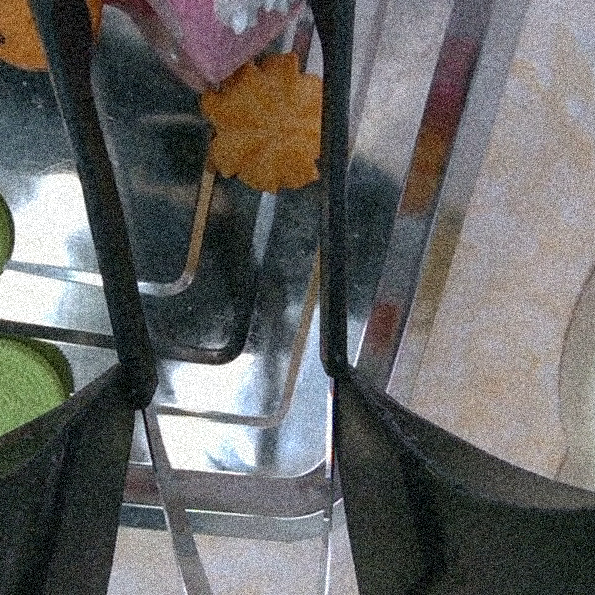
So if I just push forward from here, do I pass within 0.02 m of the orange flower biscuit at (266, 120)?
no
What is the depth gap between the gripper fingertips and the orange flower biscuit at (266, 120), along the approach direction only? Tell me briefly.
Approx. 0.065 m.
